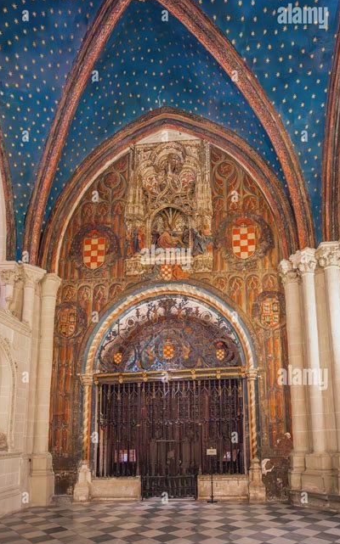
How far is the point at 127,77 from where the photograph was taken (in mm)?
11496

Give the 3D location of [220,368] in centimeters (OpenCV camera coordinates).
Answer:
(114, 218, 1162)

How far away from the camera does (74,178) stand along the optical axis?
495 inches

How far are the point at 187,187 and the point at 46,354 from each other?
5.22 metres

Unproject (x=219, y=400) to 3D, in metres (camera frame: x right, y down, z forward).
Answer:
(1.13, 2.94, 11.75)

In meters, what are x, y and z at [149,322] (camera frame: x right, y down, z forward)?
(-0.51, 1.26, 12.75)

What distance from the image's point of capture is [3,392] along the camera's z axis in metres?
9.81

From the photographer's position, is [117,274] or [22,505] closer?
[22,505]

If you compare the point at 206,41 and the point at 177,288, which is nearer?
the point at 206,41

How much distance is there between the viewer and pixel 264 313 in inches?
458

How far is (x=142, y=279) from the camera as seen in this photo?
1231 cm

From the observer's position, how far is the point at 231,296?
38.9ft

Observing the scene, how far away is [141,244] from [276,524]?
22.7 ft

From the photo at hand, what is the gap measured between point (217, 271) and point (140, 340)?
8.48ft

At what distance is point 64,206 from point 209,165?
12.1 feet

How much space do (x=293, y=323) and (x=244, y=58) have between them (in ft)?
17.9

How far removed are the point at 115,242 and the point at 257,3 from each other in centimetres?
604

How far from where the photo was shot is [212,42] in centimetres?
1019

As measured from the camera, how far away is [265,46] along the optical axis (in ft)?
32.6

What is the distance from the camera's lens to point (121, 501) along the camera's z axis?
34.8ft
